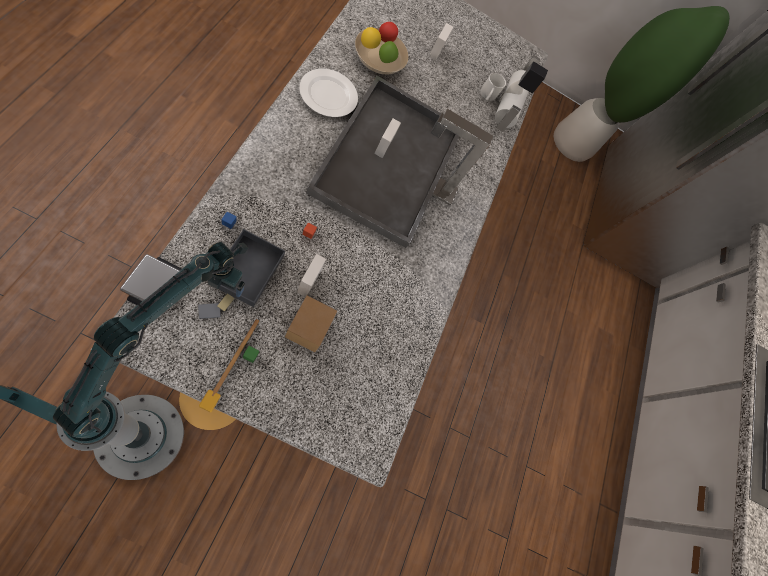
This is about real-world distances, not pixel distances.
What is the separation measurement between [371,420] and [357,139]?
117.6 centimetres

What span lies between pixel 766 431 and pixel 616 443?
0.937 m

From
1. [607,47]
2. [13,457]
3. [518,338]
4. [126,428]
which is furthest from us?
[607,47]

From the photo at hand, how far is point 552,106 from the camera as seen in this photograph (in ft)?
12.846

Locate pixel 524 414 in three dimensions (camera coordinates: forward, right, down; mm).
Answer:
(2883, 855, 770)

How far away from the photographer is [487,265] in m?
3.177

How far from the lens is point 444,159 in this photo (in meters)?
2.099

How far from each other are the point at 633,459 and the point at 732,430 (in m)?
0.633

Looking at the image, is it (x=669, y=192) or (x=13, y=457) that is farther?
(x=669, y=192)

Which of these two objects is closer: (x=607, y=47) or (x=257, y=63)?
(x=257, y=63)

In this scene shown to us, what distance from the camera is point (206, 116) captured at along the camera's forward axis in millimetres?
2930

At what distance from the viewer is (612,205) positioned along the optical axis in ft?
11.000

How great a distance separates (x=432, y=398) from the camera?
274.3 cm

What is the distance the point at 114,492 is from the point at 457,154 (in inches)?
86.45

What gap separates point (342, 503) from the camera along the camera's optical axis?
2.409 meters

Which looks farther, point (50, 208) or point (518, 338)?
point (518, 338)

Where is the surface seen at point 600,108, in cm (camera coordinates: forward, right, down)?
(349.0, 159.6, -132.3)

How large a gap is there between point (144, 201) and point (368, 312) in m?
1.628

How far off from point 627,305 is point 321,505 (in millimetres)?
2516

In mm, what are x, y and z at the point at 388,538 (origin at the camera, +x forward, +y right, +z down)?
(2417, 23, 1279)

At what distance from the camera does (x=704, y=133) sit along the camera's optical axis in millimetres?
2752

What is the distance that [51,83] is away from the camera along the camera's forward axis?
8.879 feet

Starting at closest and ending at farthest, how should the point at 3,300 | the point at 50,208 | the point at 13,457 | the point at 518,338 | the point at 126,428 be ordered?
the point at 126,428
the point at 13,457
the point at 3,300
the point at 50,208
the point at 518,338
